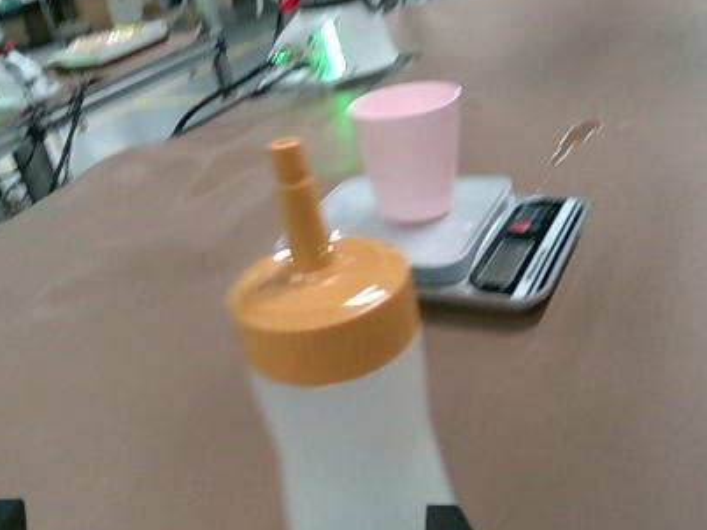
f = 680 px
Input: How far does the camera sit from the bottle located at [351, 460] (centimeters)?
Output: 19.3
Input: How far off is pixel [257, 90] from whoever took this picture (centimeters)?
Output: 111.3
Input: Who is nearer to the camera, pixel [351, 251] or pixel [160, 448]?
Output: pixel [351, 251]
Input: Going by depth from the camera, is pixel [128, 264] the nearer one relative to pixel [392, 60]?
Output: Yes
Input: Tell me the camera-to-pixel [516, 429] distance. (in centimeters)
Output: 35.3
